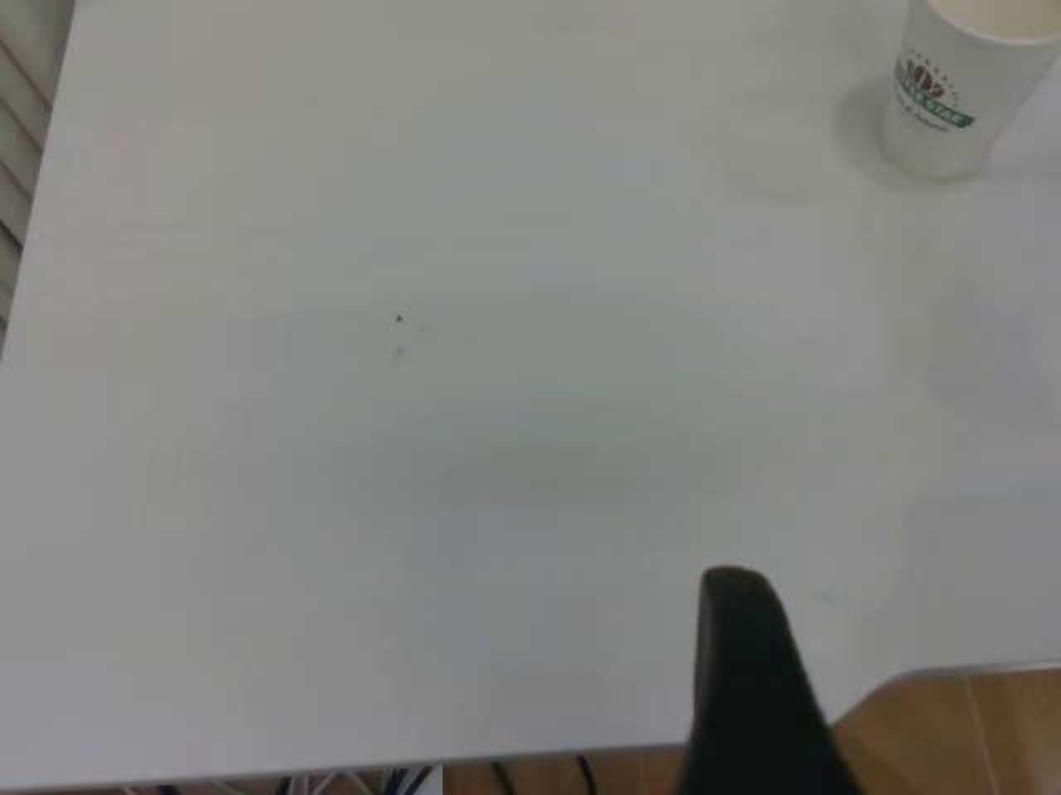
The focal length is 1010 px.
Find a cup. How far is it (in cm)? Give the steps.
Pixel: (964, 81)
Edge pixels: (894, 80), (1016, 110)
Size in the image = √((1016 − 894)² + (110 − 80)²) = 126 px
Actual size ≈ 6.3 cm
Distance from the camera = focal length × actual size / size in the image = 1010 × 6.3 / 126 = 50.5 cm
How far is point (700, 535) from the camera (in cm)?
50.3
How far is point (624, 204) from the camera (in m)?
0.588
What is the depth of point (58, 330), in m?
0.568
